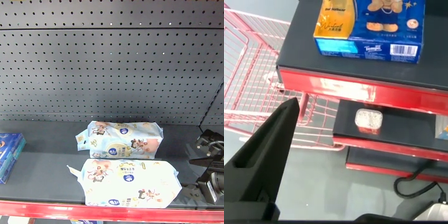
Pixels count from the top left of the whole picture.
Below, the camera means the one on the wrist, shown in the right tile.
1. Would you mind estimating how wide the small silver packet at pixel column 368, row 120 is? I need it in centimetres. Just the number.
8.6
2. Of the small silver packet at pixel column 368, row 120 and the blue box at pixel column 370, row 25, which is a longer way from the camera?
small silver packet
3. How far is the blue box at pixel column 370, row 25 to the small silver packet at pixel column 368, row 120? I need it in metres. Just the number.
0.401
